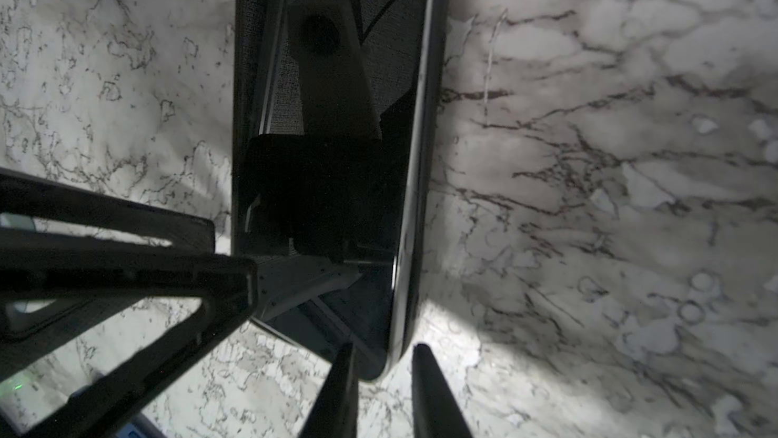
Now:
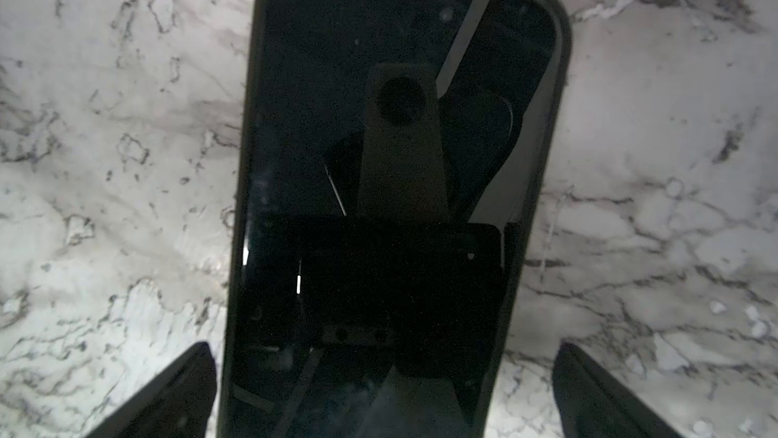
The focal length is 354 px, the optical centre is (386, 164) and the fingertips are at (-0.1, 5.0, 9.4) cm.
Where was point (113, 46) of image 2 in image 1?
out of view
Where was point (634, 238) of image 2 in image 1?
[582, 55]
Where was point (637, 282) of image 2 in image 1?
[593, 104]
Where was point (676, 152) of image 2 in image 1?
out of view
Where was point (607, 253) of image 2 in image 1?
[553, 75]
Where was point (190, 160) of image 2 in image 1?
[220, 48]
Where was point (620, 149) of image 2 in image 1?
out of view
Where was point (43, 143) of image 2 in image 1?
[148, 54]
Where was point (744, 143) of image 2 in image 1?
out of view
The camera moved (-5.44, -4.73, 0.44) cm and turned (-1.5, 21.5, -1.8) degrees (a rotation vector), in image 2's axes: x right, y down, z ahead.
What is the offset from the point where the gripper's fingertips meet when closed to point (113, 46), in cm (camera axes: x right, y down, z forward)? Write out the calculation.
Same point in image 1: out of view, so can't triangulate
Depth ≈ 9.6 cm
Right of the camera ≈ -7.4 cm
Down from the camera ≈ -3.0 cm
From the fingertips = (right, down, depth) − fingertips = (-7.4, -3.0, 9.6) − (-0.1, 5.0, 9.4) = (-7.3, -8.0, 0.2) cm
Would the fingertips close on that exact spot? no
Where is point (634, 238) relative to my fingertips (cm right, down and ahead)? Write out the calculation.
Same point in image 1: (582, 55)
Lens distortion: small
Corrected for the turn = (582, 55) rotated by (1.5, -21.5, 1.8) degrees = (436, 62)
Disparity in x = 436 − 634 = -198 px
Pixels from centre = 436 − 386 = 50 px
Depth = (focal length × move right − pixels from centre × move ahead) / disparity = (354 × (-5.44) − 50 × 0.44) / (-198) = (-1925.76 − 22) / (-198) = -1947.76 / (-198) = 9.8 cm
Right of the camera = (x − centre x) × depth / focal length = (634 − 386) × 9.8 / 354 = 6.9 cm
Down from the camera = (y − centre y) × depth / focal length = (238 − 164) × 9.8 / 354 = 2.0 cm
From the fingertips = (right, down, depth) − fingertips = (6.9, 2.0, 9.8) − (-0.1, 5.0, 9.4) = (7.0, -3.0, 0.4) cm
Would the fingertips close on that exact spot? no
